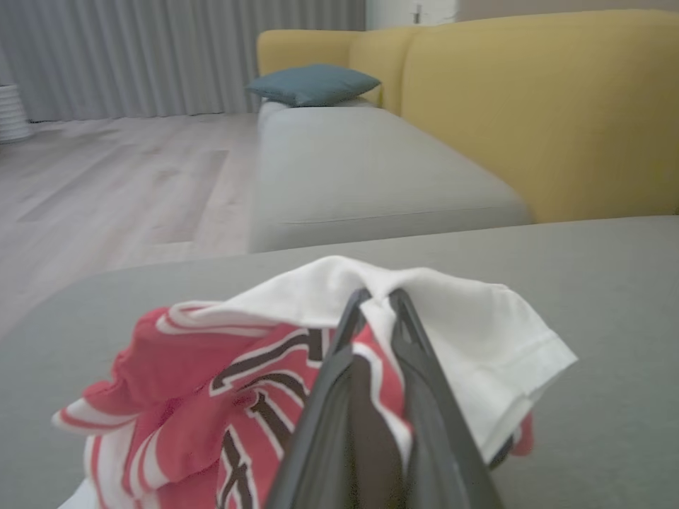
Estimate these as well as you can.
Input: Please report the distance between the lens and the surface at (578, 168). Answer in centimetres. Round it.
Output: 61
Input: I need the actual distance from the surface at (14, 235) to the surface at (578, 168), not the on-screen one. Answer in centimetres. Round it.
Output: 182
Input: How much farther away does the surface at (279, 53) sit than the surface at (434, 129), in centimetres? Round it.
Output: 136
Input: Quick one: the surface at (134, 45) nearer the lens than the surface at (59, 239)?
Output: no
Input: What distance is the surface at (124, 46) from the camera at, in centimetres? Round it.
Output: 312
